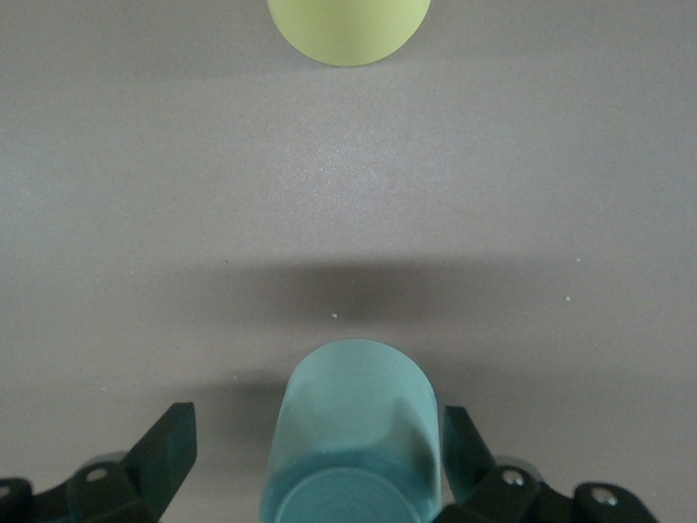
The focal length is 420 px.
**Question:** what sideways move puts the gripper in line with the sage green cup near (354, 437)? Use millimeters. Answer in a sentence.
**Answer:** The left/right displacement of the sage green cup near (354, 437) relative to the tool tip is 11mm right.

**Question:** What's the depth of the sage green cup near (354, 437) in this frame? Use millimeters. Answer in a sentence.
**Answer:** Relative to the camera, the sage green cup near (354, 437) sits at a depth of 126mm.

